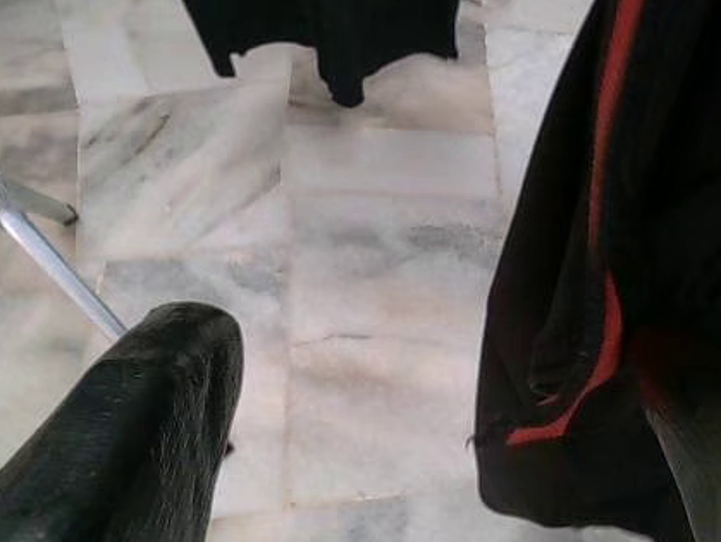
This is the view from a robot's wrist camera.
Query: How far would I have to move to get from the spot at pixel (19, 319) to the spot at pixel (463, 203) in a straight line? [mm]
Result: About 613 millimeters
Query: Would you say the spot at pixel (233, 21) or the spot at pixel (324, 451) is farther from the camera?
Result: The spot at pixel (233, 21)
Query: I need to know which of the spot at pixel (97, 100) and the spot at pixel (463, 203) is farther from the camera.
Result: The spot at pixel (97, 100)
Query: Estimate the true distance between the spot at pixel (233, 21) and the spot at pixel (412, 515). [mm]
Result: About 665 millimeters
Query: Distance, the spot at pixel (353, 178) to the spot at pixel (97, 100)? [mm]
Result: About 467 millimeters
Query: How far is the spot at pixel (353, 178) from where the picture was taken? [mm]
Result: About 988 millimeters
